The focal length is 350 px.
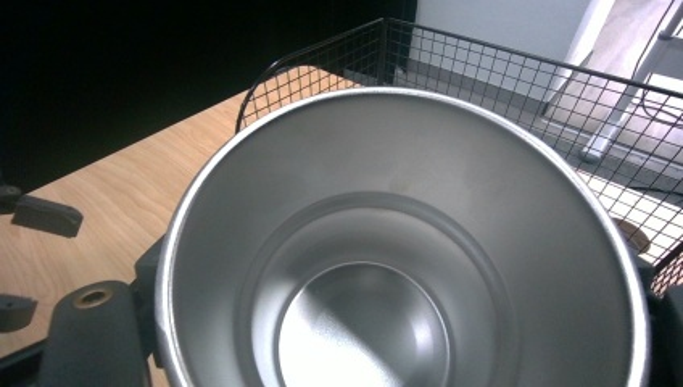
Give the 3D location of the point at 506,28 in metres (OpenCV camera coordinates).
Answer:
(0.827, -0.822, 1.735)

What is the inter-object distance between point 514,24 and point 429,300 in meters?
1.990

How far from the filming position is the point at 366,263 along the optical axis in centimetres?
12.0

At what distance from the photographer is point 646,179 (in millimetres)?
1423

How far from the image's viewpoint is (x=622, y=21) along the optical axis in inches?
92.10

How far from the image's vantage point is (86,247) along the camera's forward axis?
1.175 feet

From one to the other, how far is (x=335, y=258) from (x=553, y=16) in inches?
76.97

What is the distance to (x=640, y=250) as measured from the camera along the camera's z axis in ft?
1.147

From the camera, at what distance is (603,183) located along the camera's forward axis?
1.364 ft

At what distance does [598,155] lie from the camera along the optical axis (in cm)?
148.9

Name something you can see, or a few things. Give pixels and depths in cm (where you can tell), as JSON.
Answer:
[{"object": "basket", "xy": [517, 73]}, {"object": "cup", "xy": [403, 266], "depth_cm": 11.7}]

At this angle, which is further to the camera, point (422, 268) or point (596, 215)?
point (422, 268)

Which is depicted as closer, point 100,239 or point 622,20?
point 100,239

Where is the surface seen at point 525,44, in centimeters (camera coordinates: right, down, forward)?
(91.3, -73.4, 171.6)

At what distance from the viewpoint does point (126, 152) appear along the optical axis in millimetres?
474

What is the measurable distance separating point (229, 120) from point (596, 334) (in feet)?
1.729

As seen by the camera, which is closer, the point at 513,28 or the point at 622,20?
the point at 513,28

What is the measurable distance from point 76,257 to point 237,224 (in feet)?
1.191
